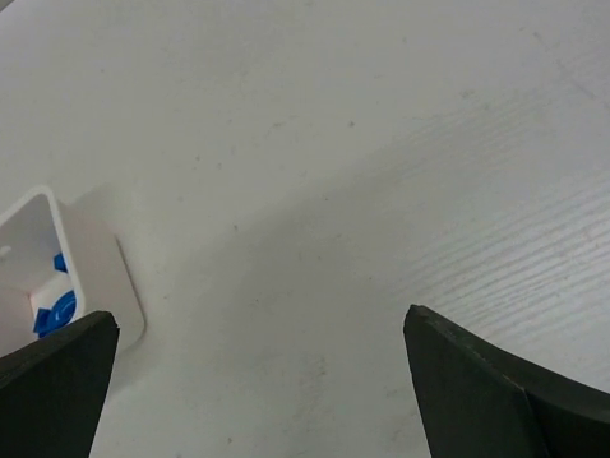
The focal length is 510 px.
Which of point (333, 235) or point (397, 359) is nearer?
point (397, 359)

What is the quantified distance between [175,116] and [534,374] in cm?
29.9

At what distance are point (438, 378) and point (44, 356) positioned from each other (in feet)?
0.293

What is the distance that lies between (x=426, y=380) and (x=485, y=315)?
10.6 centimetres

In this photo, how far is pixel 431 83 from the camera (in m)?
0.272

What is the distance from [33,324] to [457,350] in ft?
1.007

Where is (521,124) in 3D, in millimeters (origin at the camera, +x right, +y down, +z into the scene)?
(102, -49, 246)

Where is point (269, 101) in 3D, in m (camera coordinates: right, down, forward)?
(-0.022, -0.078, 0.312)

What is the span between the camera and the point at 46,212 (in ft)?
0.954

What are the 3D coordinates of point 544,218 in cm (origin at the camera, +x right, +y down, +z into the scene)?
(10.5, -0.4, 22.8)

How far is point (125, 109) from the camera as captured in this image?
1.199 feet

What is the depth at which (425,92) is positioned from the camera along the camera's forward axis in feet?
0.892

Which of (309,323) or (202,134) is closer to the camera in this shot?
(309,323)

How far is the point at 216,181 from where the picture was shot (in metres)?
0.309

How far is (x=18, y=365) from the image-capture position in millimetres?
96

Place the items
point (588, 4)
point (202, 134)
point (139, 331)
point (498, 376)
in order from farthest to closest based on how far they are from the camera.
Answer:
point (202, 134), point (139, 331), point (588, 4), point (498, 376)

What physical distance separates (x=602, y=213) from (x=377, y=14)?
16.6 cm

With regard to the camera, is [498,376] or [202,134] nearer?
[498,376]

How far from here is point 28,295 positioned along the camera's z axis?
0.339 meters

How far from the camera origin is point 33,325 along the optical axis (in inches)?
11.97

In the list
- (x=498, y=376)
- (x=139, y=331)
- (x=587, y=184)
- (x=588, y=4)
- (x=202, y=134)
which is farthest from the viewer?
(x=202, y=134)

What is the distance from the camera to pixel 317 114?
29.5 cm

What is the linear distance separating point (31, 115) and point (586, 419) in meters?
0.452
